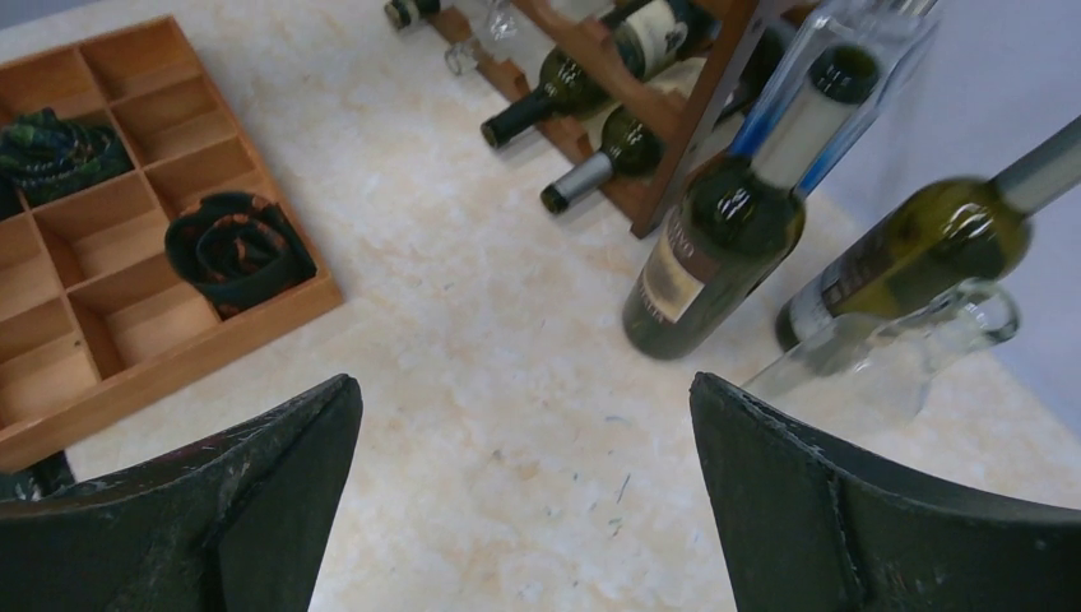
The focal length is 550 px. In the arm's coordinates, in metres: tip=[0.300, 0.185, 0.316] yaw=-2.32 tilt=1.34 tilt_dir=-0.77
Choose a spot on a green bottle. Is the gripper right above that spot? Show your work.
Green bottle: at (913, 249)
Spot straight below the gripper: (483, 517)
Error right in the image ≈ 0.258 m
Error up in the image ≈ 0.143 m
Image right, in the arm's axes = (cos(yaw), sin(yaw)) = (cos(-2.32), sin(-2.32)) = (-0.681, -0.732)
Image up, in the arm's axes = (-sin(yaw), cos(yaw)) = (0.732, -0.681)
Move = error right × image right + error up × image up = 0.258 × (-0.681, -0.732) + 0.143 × (0.732, -0.681) = (-0.071, -0.286) m
New position = tip + move = (0.300, 0.185) + (-0.071, -0.286) = (0.229, -0.101) m
Length of the move = √((-0.071)² + (-0.286)²) = 0.295 m
Lined up (within 0.02 m)? 0.295 ≥ 0.02, so no
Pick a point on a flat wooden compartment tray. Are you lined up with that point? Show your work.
Flat wooden compartment tray: at (142, 269)
Spot straight below the gripper: (483, 517)
Error right in the image ≈ -0.279 m
Error up in the image ≈ 0.174 m
Image right, in the arm's axes = (cos(yaw), sin(yaw)) = (cos(-2.32), sin(-2.32)) = (-0.681, -0.732)
Image up, in the arm's axes = (-sin(yaw), cos(yaw)) = (0.732, -0.681)
Move = error right × image right + error up × image up = -0.279 × (-0.681, -0.732) + 0.174 × (0.732, -0.681) = (0.317, 0.086) m
New position = tip + move = (0.300, 0.185) + (0.317, 0.086) = (0.617, 0.271) m
Length of the move = √(0.317² + 0.086²) = 0.328 m
Lined up (within 0.02 m)? 0.328 ≥ 0.02, so no
